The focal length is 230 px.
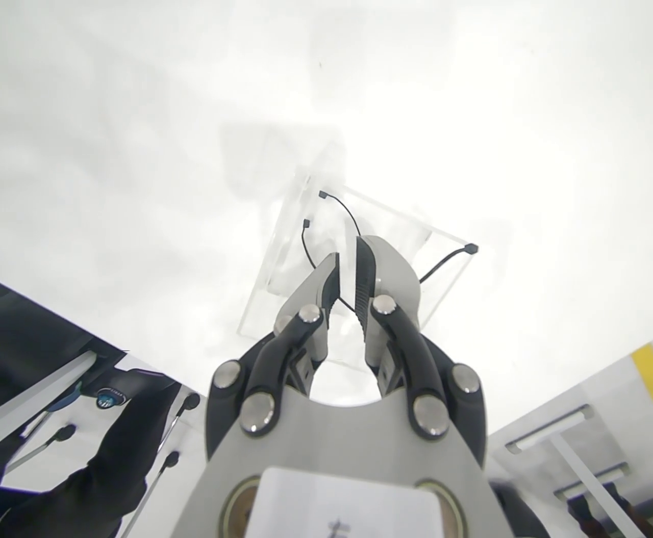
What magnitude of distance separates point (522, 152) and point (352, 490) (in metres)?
0.177

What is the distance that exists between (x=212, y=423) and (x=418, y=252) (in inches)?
5.34

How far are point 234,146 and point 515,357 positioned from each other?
0.264 meters

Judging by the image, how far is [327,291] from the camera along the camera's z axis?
103mm

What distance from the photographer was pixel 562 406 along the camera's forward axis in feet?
3.997

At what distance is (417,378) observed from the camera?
0.212ft

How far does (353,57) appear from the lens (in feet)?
0.382

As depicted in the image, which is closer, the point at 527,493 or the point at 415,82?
the point at 415,82

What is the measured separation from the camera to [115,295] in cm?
15.5

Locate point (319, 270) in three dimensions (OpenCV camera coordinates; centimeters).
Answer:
(-1.3, 0.9, 10.9)

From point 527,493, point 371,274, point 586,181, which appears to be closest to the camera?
point 371,274

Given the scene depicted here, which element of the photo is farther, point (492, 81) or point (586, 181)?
point (586, 181)

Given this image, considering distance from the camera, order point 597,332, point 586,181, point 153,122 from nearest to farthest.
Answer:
point 153,122 < point 586,181 < point 597,332

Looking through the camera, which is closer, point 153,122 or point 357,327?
point 153,122

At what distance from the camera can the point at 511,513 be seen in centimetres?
124.8

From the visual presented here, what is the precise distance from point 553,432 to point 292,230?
1.877 meters

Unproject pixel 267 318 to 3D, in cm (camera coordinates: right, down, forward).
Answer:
(-5.8, 5.0, 16.8)

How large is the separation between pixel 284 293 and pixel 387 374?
101mm

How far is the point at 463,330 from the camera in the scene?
182 mm

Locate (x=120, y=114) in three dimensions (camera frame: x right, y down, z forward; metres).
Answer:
(-0.118, -0.072, 0.119)

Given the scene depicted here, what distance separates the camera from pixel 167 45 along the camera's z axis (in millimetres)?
110

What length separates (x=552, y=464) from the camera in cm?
137.6

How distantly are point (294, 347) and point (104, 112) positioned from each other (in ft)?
0.515
